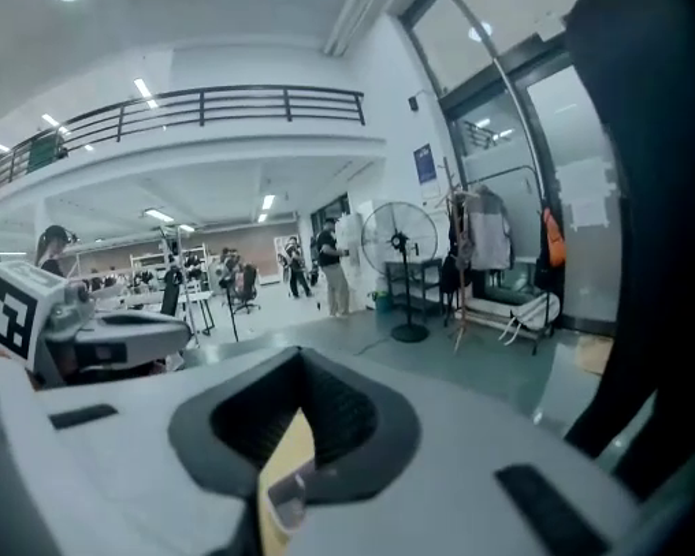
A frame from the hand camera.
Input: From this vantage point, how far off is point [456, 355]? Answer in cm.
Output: 181.5 cm
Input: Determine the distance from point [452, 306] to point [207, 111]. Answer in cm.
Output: 429.0 cm
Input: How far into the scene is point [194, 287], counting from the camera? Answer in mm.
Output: 4140 mm
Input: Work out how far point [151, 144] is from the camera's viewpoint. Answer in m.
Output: 1.402 m
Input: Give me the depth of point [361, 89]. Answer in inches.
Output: 114.7 in
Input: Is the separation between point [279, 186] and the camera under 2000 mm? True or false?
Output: false
